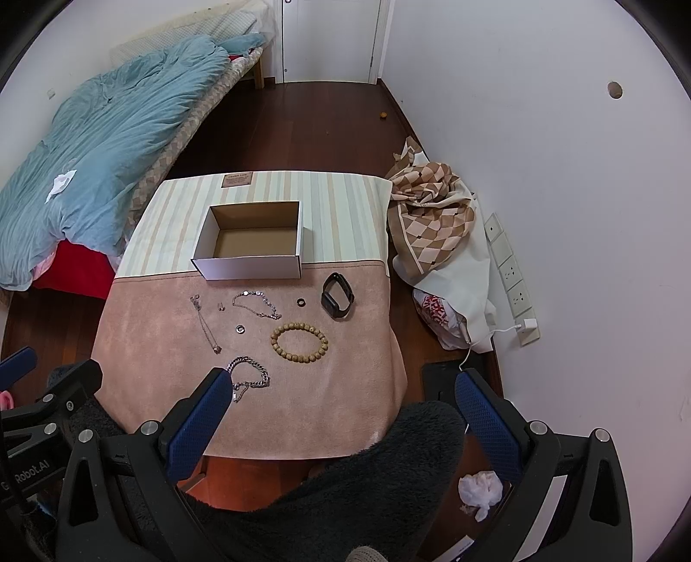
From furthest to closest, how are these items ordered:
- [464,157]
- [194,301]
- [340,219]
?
[464,157], [340,219], [194,301]

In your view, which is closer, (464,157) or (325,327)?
(325,327)

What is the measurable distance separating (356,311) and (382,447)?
0.220m

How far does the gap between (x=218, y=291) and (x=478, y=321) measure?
2.246 feet

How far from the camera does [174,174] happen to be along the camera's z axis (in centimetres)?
119.7

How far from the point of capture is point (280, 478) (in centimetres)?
65.1

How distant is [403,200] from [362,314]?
60.9cm

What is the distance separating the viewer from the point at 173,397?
346 millimetres

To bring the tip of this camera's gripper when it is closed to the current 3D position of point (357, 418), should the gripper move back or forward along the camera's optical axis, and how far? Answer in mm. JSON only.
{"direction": "forward", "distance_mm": 234}

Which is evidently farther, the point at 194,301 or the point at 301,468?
the point at 301,468

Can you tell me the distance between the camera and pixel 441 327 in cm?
79.9

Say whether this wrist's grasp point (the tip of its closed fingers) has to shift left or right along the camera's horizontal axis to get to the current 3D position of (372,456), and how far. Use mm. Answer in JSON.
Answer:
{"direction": "right", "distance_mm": 40}

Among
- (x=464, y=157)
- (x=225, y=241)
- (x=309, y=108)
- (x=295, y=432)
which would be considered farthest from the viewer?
(x=309, y=108)

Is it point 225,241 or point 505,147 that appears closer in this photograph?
point 225,241

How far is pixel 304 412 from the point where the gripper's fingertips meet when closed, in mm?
276

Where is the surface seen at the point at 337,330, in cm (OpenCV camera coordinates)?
(-1.0, 5.8, 42.2)

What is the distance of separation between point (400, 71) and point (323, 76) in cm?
84.0

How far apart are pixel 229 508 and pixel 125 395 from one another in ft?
1.823

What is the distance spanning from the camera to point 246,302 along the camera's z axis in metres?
0.431

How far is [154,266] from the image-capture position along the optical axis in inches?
17.57

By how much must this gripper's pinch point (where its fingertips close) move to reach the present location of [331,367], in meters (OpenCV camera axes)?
(-0.018, 0.075, 0.267)

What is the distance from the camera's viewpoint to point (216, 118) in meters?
1.498

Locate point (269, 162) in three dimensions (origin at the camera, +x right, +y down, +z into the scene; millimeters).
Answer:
(-391, -703, 1262)

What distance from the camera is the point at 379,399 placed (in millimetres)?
379

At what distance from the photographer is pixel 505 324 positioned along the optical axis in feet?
2.446

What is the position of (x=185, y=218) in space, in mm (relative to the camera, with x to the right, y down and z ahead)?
(-351, -169, 503)

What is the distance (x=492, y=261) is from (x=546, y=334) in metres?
0.333
